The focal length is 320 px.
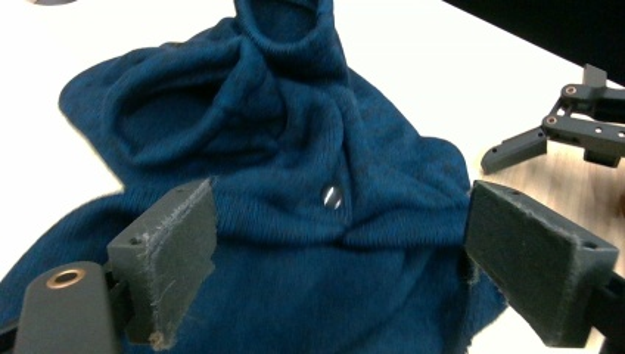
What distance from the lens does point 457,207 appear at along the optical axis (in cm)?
19.4

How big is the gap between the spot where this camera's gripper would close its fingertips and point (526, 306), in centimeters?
6.1

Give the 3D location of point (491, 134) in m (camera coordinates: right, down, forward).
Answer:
(0.143, -0.034, 0.255)

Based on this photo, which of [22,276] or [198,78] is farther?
[198,78]

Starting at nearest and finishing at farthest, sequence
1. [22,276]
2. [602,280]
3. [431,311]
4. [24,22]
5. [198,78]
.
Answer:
1. [602,280]
2. [22,276]
3. [431,311]
4. [198,78]
5. [24,22]

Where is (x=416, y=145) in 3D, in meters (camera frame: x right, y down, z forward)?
(0.071, -0.022, 0.220)

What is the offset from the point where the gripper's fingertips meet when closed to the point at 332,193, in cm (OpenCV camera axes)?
(0.2, 0.2, 7.8)

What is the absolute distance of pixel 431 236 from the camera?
7.18 inches

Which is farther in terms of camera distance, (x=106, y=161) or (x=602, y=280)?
(x=106, y=161)

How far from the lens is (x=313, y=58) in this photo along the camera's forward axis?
0.670 feet

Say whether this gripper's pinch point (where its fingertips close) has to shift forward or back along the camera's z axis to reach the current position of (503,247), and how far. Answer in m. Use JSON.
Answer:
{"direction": "back", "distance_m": 0.033}

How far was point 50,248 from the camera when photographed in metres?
0.153

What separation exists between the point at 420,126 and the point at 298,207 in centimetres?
12.5

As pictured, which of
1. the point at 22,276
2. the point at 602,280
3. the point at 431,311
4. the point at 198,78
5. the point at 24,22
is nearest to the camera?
the point at 602,280

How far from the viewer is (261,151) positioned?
20.4 cm

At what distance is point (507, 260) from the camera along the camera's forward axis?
0.259 feet

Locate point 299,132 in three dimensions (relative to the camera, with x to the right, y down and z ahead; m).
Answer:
(-0.008, -0.029, 0.207)

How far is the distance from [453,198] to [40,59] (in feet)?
0.957

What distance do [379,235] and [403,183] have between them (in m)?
0.037

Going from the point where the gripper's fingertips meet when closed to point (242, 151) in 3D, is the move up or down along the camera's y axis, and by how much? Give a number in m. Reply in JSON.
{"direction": "up", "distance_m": 0.024}

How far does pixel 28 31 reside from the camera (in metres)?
0.231

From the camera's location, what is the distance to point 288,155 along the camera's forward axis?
20.6cm

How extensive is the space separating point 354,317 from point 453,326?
0.055m

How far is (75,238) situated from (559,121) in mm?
286

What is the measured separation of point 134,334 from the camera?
0.214ft

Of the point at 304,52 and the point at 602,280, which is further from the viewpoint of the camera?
the point at 304,52

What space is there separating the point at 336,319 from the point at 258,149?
0.357 feet
